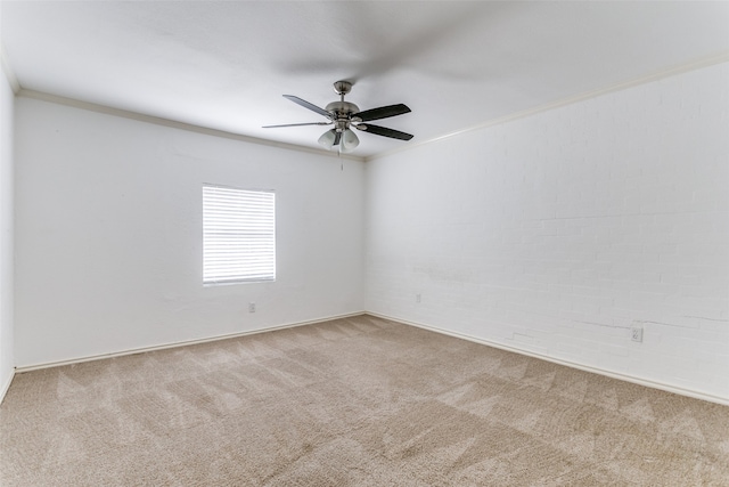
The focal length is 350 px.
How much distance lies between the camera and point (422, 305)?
16.4 feet

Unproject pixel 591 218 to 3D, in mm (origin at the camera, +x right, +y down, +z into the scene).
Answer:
(2178, -240, 3314)

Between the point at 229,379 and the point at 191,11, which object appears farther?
the point at 229,379

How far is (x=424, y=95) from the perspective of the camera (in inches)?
131

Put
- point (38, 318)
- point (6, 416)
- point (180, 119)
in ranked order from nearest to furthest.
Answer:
point (6, 416) < point (38, 318) < point (180, 119)

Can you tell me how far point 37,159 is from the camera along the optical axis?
10.9ft

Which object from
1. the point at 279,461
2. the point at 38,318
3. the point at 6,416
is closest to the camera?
the point at 279,461

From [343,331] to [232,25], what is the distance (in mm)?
3680

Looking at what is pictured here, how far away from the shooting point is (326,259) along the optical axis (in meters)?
5.44

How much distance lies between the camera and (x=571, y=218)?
346 cm

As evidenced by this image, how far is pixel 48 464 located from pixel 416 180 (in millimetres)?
4573

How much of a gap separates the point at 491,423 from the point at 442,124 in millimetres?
3245

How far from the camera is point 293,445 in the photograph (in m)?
2.11

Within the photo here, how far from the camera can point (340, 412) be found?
2.52 metres

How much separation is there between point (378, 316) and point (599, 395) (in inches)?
129

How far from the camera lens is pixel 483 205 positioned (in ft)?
14.0

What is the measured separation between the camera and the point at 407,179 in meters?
5.21

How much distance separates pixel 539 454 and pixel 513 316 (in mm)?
2061

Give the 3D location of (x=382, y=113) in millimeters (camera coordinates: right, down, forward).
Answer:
(139, -1024, 2729)

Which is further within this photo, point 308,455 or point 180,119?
point 180,119

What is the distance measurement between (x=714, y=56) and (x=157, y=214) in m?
5.30

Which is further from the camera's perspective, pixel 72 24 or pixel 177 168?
pixel 177 168

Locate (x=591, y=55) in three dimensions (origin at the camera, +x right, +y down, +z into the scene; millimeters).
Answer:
(1720, -1422, 2617)
